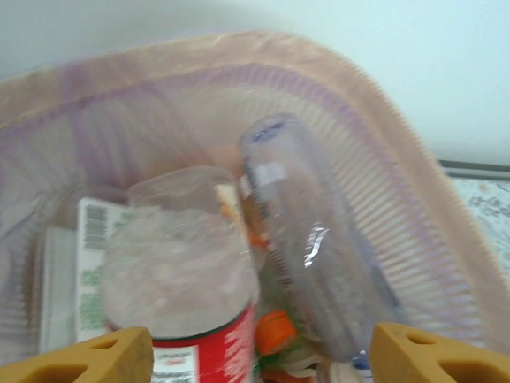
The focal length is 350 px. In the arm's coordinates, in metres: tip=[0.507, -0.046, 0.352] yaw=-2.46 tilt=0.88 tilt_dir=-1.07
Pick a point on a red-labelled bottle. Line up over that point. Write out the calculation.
Red-labelled bottle: pixel (188, 293)
Going straight down, the gripper lands at: (238, 349)
Offset right in the image ≈ -0.020 m
Offset up in the image ≈ 0.018 m
Image right, in the arm's axes = (cos(yaw), sin(yaw)) = (cos(-2.46), sin(-2.46)) = (-0.777, -0.630)
Image up, in the arm's axes = (-sin(yaw), cos(yaw)) = (0.630, -0.777)
Move = offset right * image right + offset up * image up = -0.020 * (-0.777, -0.630) + 0.018 * (0.630, -0.777) = (0.027, -0.001) m
New position = tip + move = (0.507, -0.046) + (0.027, -0.001) = (0.534, -0.047) m
Distance to move = sqrt(0.027^2 + (-0.001)^2) = 0.027 m
Lined up before moving (within 0.02 m)? 0.027 >= 0.02, so no
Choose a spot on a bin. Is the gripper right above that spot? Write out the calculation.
Bin: pixel (329, 62)
Going straight down, the gripper lands at: (238, 349)
Offset right in the image ≈ 0.056 m
Offset up in the image ≈ 0.166 m
Image right, in the arm's axes = (cos(yaw), sin(yaw)) = (cos(-2.46), sin(-2.46)) = (-0.777, -0.630)
Image up, in the arm's axes = (-sin(yaw), cos(yaw)) = (0.630, -0.777)
Move = offset right * image right + offset up * image up = 0.056 * (-0.777, -0.630) + 0.166 * (0.630, -0.777) = (0.061, -0.164) m
New position = tip + move = (0.507, -0.046) + (0.061, -0.164) = (0.568, -0.210) m
Distance to move = sqrt(0.061^2 + (-0.164)^2) = 0.175 m
Lined up (within 0.02 m)? 0.175 >= 0.02, so no
